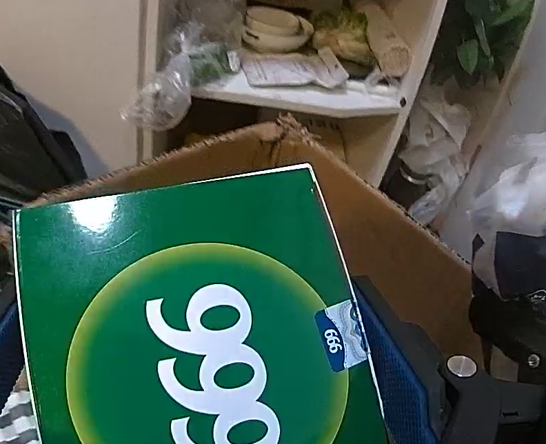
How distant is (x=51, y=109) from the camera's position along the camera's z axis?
0.668 m

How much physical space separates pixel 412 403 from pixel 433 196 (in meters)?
1.067

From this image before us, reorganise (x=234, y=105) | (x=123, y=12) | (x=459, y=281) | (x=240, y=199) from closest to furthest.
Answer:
(x=240, y=199) < (x=459, y=281) < (x=123, y=12) < (x=234, y=105)

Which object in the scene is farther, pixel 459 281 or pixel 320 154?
pixel 320 154

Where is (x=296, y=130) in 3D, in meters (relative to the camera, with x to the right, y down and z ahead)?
(0.019, -0.070, 0.326)

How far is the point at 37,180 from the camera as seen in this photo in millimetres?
615

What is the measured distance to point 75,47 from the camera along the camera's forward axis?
1.938 ft

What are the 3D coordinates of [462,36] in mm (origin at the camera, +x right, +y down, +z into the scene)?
(393, -343, 727)

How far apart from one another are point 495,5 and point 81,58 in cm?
79.8

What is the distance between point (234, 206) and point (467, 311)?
0.770ft

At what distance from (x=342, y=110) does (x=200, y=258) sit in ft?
2.290

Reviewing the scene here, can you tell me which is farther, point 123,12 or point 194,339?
point 123,12

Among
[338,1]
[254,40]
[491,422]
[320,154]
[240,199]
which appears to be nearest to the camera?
[491,422]

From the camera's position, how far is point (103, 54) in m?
0.605

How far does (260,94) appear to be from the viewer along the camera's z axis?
2.339 feet

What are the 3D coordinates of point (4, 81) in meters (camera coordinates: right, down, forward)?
(-0.455, -0.236, 0.593)

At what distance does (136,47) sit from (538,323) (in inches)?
25.40

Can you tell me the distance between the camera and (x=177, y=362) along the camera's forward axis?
0.081 m

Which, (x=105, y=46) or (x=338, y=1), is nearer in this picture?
(x=105, y=46)

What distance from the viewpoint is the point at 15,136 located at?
569 mm

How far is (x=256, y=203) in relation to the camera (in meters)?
0.100

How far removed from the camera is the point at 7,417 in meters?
0.212

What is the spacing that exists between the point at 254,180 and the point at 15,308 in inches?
2.51
